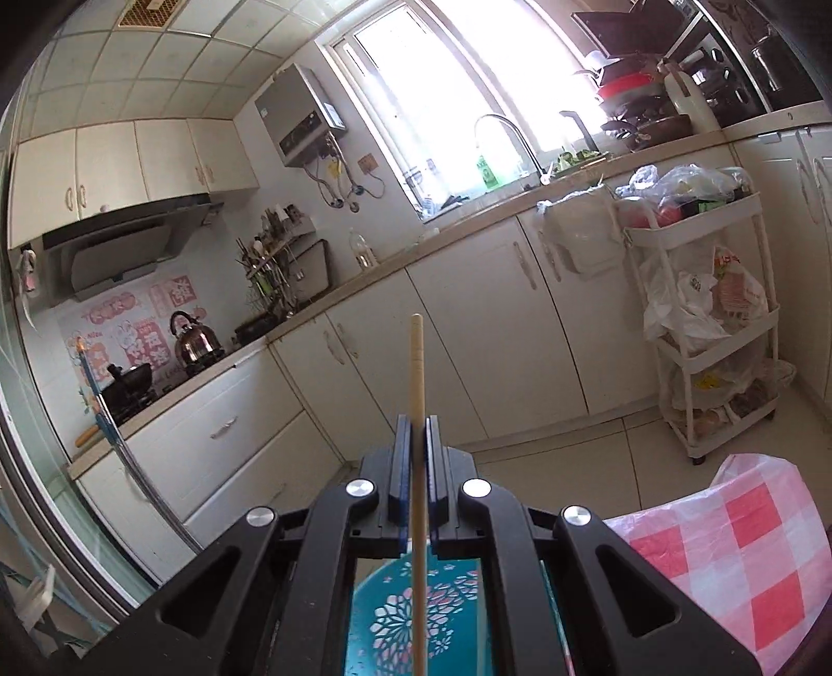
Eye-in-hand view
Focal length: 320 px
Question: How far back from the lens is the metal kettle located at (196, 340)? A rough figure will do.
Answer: Depth: 1235 mm.

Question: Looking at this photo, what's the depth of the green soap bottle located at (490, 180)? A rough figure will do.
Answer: Close to 1250 mm.

